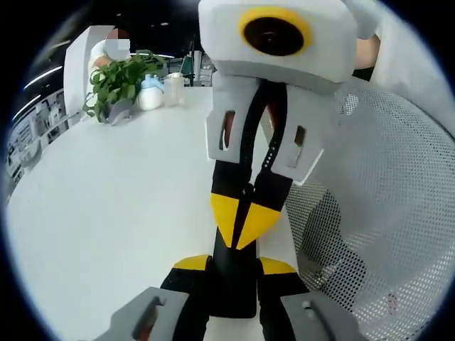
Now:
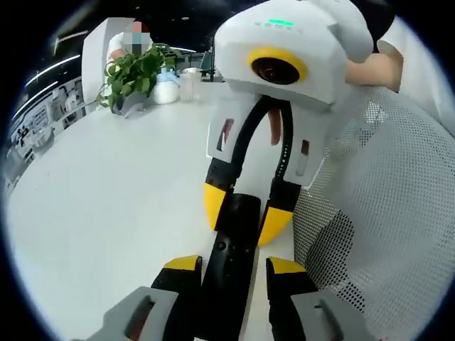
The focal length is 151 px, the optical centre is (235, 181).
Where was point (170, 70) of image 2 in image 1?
[154, 76]
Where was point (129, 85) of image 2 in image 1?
[115, 93]
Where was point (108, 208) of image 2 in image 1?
[108, 211]
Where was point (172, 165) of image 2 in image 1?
[166, 166]
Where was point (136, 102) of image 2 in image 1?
[122, 109]
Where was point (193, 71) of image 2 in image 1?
[176, 76]
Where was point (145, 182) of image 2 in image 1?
[142, 183]
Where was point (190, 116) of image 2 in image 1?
[177, 120]
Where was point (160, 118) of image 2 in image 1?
[146, 124]
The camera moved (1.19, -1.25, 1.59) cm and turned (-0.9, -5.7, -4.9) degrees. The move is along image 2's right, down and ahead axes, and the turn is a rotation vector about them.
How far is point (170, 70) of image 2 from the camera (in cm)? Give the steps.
In image 1: (154, 76)
Lens distortion: too large to triangulate
Depth ~ 43.5 cm
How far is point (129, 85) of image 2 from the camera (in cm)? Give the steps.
In image 1: (115, 93)
Lens distortion: too large to triangulate
Depth ~ 35.8 cm
